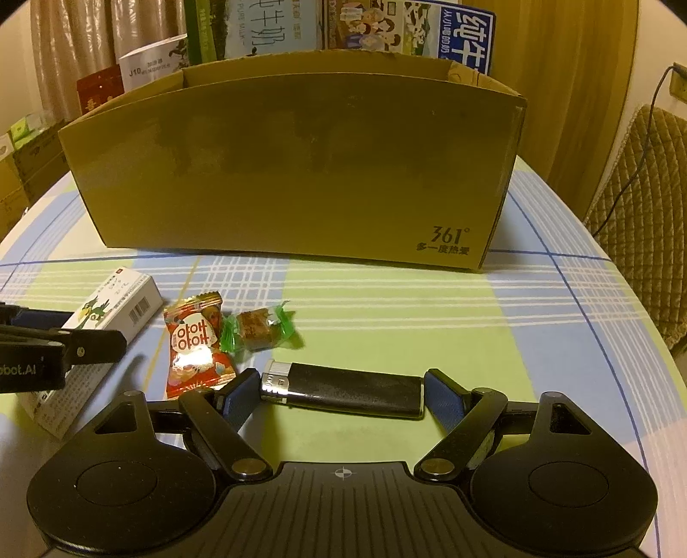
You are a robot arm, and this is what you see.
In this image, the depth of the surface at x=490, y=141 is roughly 14.8 cm.
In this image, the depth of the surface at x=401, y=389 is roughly 15.2 cm.
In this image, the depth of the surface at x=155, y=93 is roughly 26.0 cm.
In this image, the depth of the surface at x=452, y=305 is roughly 20.3 cm.
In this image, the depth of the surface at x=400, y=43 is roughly 38.8 cm.
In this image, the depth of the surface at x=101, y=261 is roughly 23.9 cm.
